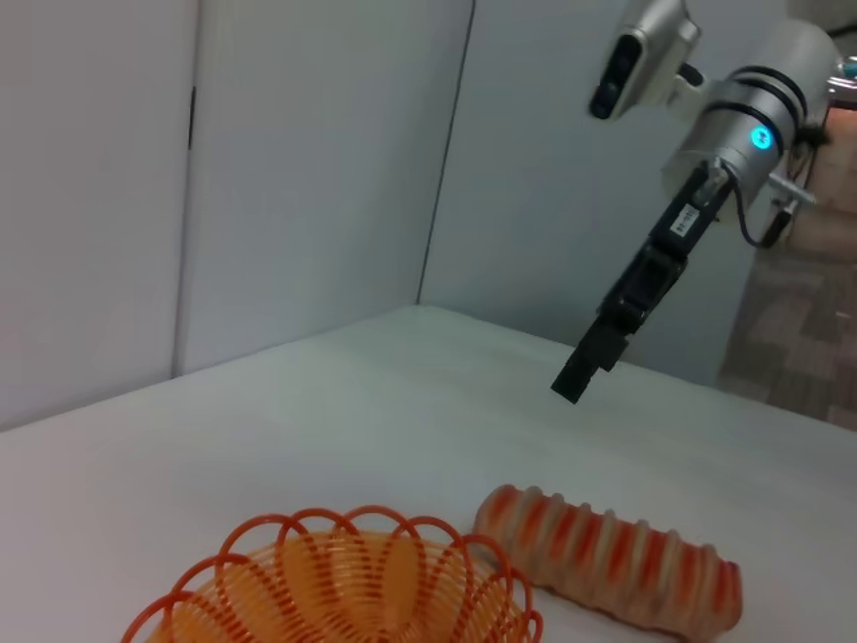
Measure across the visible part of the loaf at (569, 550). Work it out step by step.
Real size ~ 13.2 cm
Opposite edges: (476, 521), (741, 606)
Apparent size = sqrt((741 - 476)**2 + (606 - 521)**2) = 278 px
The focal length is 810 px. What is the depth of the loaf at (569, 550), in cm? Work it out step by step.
Distance = focal length * real size / apparent size = 810 * 13.2 / 278 = 38.5 cm
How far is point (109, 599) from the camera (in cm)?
36.0
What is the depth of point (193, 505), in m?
0.443
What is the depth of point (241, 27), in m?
0.572
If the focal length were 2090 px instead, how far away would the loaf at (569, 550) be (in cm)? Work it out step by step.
Distance = focal length * real size / apparent size = 2090 * 13.2 / 278 = 99.2 cm
